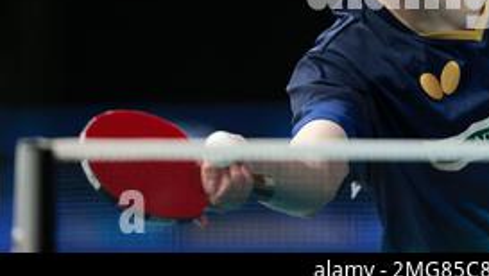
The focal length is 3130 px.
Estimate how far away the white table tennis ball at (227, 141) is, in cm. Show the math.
Opposite edges: (204, 140), (246, 140)
True size ≈ 6.2 cm
Apparent size = 246 − 204 = 42 px
Depth = focal length × true size / apparent size = 3130 × 6.2 / 42 = 462.0 cm
